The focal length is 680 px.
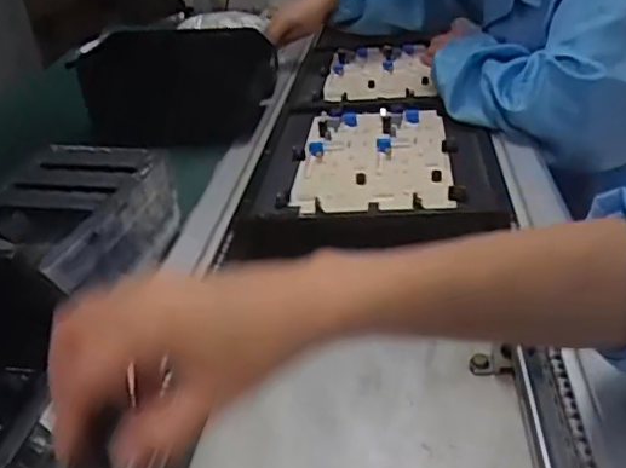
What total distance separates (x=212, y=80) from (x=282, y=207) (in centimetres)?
35.0

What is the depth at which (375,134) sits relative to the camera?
846mm

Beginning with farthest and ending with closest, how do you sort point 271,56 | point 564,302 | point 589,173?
point 271,56 > point 589,173 > point 564,302

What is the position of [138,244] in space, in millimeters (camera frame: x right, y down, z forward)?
(-151, 9, 587)

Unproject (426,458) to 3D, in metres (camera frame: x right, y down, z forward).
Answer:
(0.090, 0.178, 0.533)

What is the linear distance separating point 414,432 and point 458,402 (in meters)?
0.053

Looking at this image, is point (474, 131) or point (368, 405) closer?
point (368, 405)

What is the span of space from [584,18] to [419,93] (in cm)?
29.0

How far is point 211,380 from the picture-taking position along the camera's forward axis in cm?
30.8

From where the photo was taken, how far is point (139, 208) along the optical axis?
59.5 centimetres

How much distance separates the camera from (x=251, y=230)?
0.673 meters

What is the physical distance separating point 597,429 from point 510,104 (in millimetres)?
458

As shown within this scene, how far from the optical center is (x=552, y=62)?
0.720 m

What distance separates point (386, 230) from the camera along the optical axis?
2.178ft

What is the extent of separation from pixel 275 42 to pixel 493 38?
0.426 m

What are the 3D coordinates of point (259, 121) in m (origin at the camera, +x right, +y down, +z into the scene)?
(-0.077, -0.163, 0.982)

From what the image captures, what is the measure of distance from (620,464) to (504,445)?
17.2 centimetres

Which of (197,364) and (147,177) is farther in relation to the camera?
(147,177)

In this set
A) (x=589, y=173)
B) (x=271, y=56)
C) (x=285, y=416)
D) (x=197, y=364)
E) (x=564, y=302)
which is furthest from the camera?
(x=271, y=56)

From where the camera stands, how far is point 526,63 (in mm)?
761

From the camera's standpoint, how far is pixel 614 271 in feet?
1.145

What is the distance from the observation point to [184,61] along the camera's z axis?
3.198 ft
